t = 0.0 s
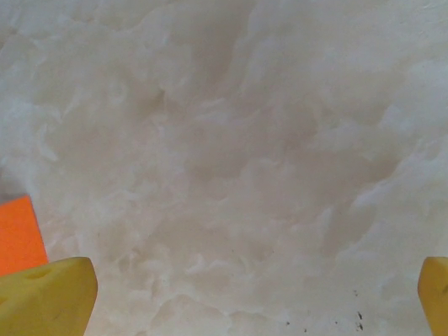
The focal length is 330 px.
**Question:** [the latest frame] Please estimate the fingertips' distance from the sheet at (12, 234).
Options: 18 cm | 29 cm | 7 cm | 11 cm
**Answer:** 18 cm

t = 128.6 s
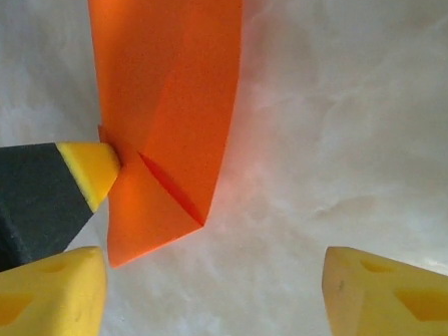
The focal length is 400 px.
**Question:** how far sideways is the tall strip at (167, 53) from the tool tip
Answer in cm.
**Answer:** 2 cm left

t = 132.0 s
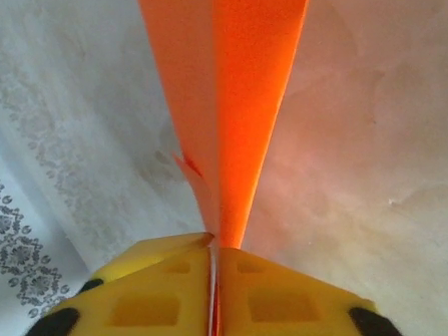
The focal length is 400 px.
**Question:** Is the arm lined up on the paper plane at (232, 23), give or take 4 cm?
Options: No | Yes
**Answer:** No

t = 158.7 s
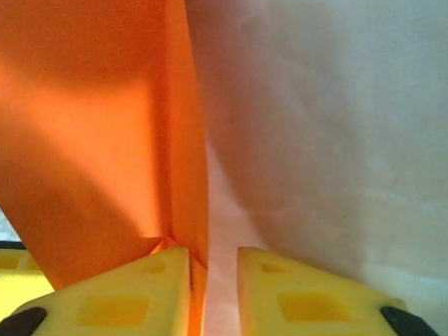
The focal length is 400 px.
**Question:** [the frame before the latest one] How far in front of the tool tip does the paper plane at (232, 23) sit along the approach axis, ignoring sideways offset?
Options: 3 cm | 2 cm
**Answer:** 3 cm

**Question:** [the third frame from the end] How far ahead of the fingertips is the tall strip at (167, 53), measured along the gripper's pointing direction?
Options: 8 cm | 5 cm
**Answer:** 8 cm

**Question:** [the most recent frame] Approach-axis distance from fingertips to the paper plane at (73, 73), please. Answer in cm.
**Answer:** 3 cm

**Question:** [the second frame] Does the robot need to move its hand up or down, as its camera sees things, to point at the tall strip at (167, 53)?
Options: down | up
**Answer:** up

